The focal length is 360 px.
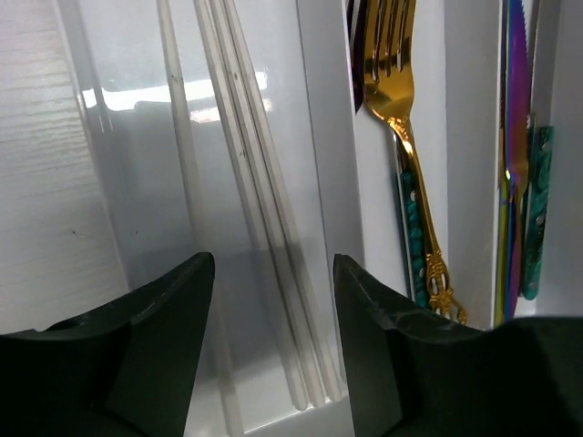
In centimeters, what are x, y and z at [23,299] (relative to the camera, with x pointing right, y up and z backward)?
(-10.9, -3.2, -14.7)

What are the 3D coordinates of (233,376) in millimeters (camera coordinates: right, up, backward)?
(-27, -81, -187)

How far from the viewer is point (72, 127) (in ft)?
0.454

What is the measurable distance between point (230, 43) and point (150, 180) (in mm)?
67

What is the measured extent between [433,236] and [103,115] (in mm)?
166

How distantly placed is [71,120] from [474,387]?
0.154 m

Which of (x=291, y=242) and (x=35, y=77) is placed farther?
(x=291, y=242)

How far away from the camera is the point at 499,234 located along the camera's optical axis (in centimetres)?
22.3

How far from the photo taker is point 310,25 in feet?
0.486

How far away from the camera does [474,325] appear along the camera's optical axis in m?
0.209

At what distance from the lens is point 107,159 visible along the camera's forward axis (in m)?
0.144

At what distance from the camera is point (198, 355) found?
0.422 feet

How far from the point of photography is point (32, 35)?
128 mm

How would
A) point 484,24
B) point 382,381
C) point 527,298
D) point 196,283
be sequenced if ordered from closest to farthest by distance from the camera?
point 382,381 → point 196,283 → point 484,24 → point 527,298

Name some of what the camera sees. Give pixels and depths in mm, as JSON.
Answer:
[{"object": "gold fork", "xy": [401, 109], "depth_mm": 170}, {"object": "purple knife", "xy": [516, 136], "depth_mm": 208}]

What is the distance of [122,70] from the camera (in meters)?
0.138

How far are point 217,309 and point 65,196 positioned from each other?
8.4 centimetres

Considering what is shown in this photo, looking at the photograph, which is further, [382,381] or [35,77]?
[35,77]
